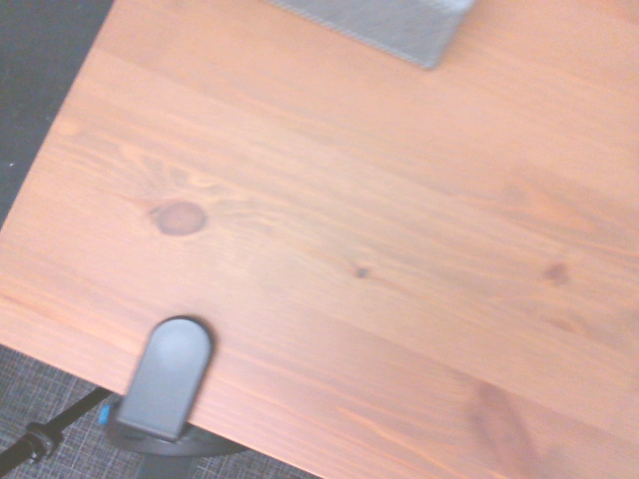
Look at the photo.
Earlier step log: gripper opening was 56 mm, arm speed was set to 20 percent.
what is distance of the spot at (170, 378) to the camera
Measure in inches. Around 13.8 inches.
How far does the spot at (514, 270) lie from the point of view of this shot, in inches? Around 14.1 inches.
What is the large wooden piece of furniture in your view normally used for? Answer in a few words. putting or working on things
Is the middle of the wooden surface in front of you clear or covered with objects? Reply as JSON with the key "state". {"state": "clear"}
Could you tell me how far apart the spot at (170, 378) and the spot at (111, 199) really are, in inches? Around 4.4 inches.
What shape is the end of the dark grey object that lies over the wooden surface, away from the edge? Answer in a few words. rounded, like a semicircle
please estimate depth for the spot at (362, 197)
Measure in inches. Around 14.2 inches.
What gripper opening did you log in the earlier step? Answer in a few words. 56 mm
